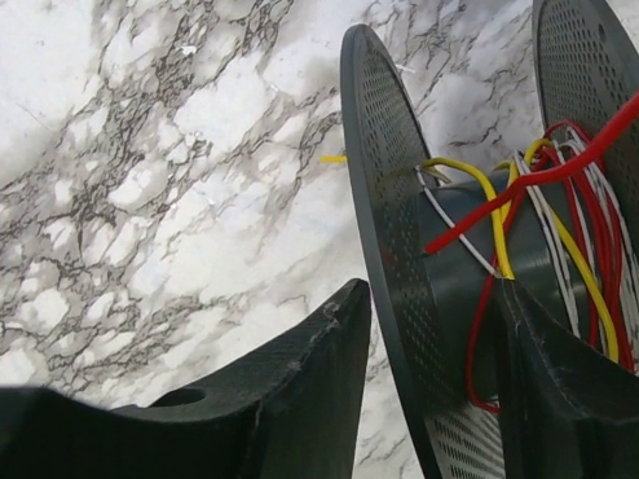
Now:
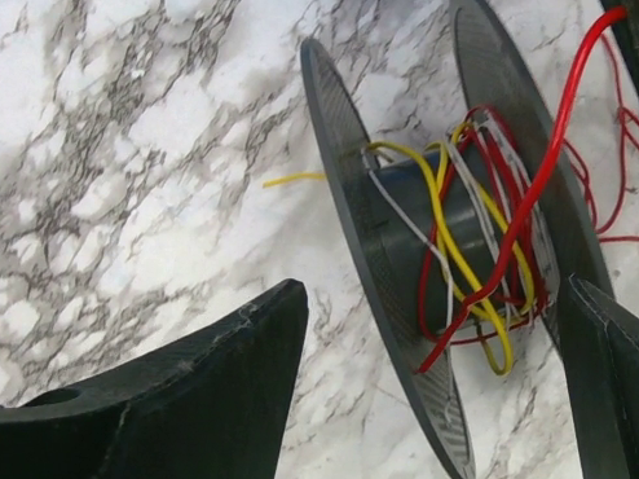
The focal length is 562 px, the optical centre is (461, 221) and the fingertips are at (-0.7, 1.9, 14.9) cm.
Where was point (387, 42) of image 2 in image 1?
[471, 38]
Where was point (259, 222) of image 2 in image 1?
[307, 232]
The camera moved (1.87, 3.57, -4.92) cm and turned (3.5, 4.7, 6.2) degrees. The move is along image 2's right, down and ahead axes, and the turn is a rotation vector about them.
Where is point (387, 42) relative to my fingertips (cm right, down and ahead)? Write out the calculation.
Same point in image 1: (471, 38)
Lens distortion: small
With the camera's turn undone = (471, 38) rotated by (-3.5, -4.7, -6.2) degrees = (407, 77)
Disparity in y = 77 − 42 = 35 px
Pixels from centre = 77 − 221 = -144 px
Depth = (focal length × move down − pixels from centre × move ahead) ÷ disparity = (562 × 3.57 − (-144) × (-4.92)) ÷ 35 = (2006.34 − 708.48) ÷ 35 = 1297.86 ÷ 35 = 37.1 cm
Right of the camera = (x − centre x) × depth ÷ focal length = (387 − 461) × 37.1 ÷ 562 = -4.9 cm
Down from the camera = (y − centre y) × depth ÷ focal length = (42 − 221) × 37.1 ÷ 562 = -11.8 cm
From the fingertips = (right, down, depth) − fingertips = (-4.9, -11.8, 37.1) − (-0.7, 1.9, 14.9) = (-4.2, -13.7, 22.2) cm
Between the fingers? no
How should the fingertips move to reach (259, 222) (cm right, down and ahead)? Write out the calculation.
Same point in image 1: (307, 232)
Lens distortion: small
With the camera's turn undone = (307, 232) rotated by (-3.5, -4.7, -6.2) degrees = (260, 287)
Disparity in y = 287 − 222 = 65 px
Pixels from centre = 287 − 221 = 66 px
Depth = (focal length × move down − pixels from centre × move ahead) ÷ disparity = (562 × 3.57 − 66 × (-4.92)) ÷ 65 = (2006.34 − (-324.72)) ÷ 65 = 2331.06 ÷ 65 = 35.9 cm
Right of the camera = (x − centre x) × depth ÷ focal length = (259 − 461) × 35.9 ÷ 562 = -12.9 cm
Down from the camera = (y − centre y) × depth ÷ focal length = (222 − 221) × 35.9 ÷ 562 = 0.1 cm
From the fingertips = (right, down, depth) − fingertips = (-12.9, 0.1, 35.9) − (-0.7, 1.9, 14.9) = (-12.2, -1.8, 21.0) cm
Between the fingers? no
